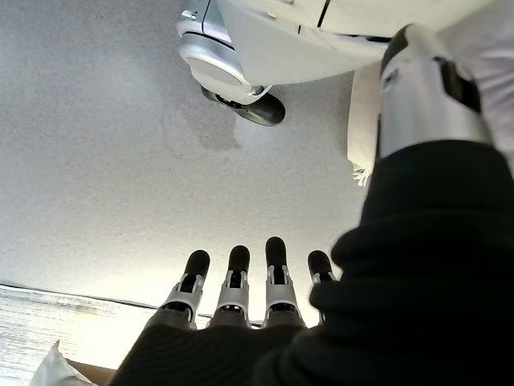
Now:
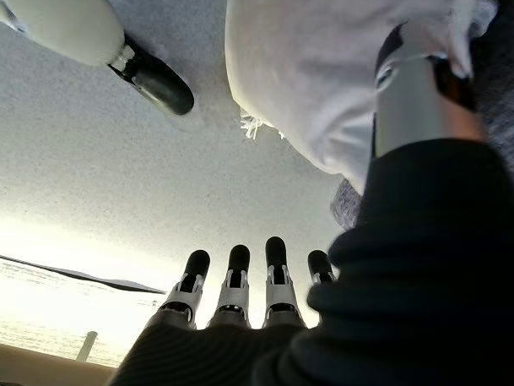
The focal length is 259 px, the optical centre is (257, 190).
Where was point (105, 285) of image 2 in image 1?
hidden
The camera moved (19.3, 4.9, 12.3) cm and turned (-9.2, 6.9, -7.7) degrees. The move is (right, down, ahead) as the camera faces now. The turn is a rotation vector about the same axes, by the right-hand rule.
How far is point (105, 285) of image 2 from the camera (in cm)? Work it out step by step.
Same point in image 1: hidden, so can't triangulate
Estimated depth ≈ 55.3 cm
